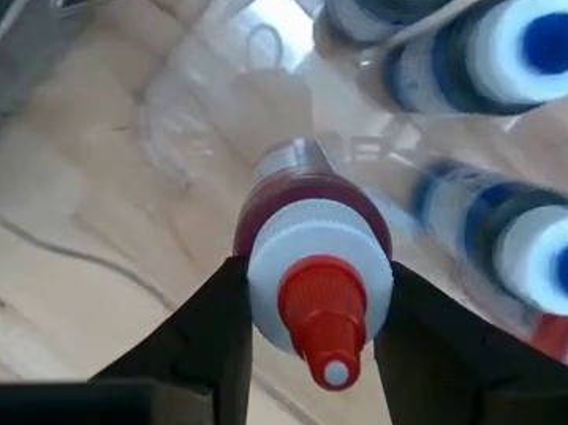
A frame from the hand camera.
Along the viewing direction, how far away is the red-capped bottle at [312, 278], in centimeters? roughly 8.7 cm
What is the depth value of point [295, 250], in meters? roughly 0.092 m
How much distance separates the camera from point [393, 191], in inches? roughly 9.1 in
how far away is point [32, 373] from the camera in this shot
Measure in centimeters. roughly 24.5 cm
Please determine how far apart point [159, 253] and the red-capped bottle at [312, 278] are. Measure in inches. roughly 6.3 in
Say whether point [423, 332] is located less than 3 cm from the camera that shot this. no
